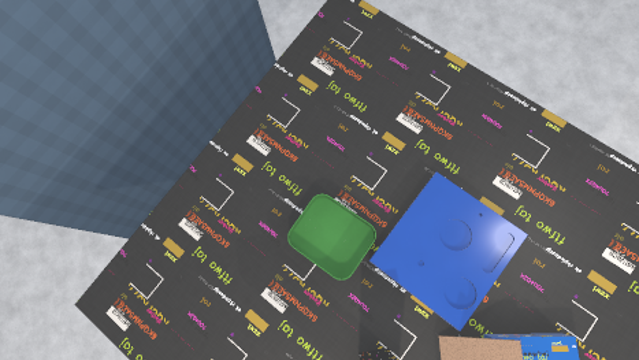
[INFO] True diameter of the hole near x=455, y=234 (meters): 0.045
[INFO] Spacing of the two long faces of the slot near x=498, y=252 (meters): 0.015
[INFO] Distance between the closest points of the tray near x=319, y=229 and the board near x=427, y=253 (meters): 0.009
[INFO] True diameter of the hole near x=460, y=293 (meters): 0.043
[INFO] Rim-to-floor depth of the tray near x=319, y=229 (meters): 0.022
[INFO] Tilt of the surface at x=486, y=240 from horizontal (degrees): 1
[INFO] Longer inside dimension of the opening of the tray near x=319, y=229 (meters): 0.106
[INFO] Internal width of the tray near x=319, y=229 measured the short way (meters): 0.090
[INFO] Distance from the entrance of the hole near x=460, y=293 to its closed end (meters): 0.006
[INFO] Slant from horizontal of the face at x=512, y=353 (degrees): 31
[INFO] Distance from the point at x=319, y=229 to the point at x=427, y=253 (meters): 0.158
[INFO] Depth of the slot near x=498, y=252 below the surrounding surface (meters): 0.005
